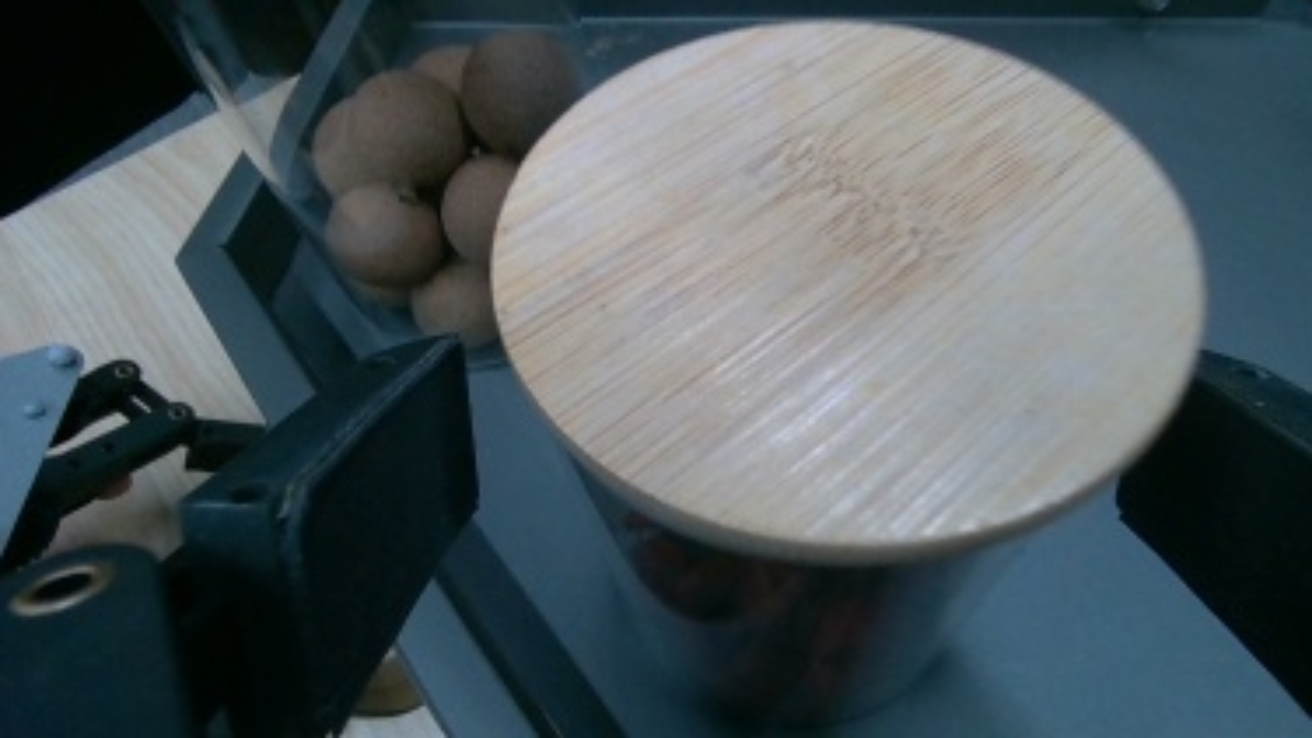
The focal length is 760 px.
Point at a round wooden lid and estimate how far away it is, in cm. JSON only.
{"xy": [851, 288], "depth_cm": 6.9}
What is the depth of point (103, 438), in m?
0.24
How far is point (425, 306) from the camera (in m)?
0.16
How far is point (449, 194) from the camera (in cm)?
14.2
